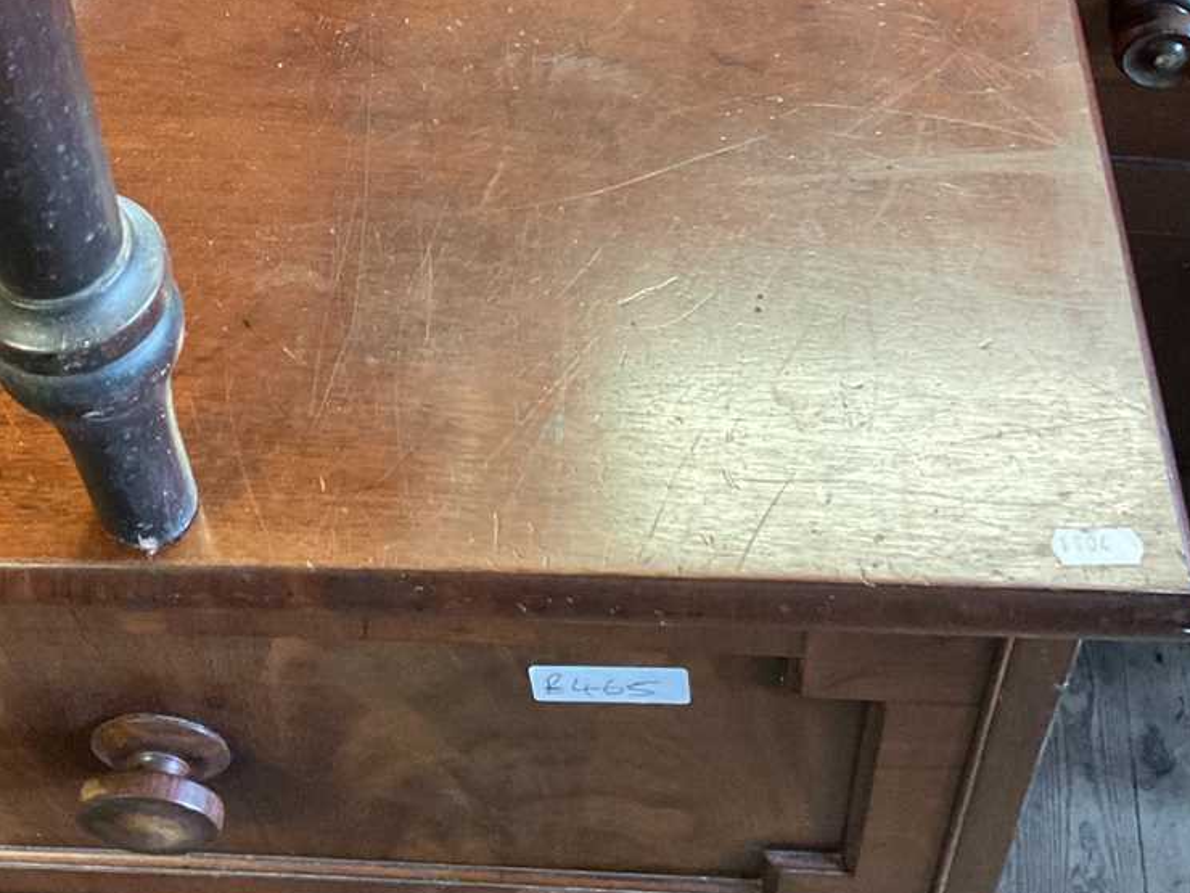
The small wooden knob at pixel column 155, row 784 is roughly 56 mm across.
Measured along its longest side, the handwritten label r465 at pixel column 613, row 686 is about 55 mm.
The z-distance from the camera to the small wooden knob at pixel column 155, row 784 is 994 mm.
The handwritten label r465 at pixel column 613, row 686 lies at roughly 957 mm from the camera.
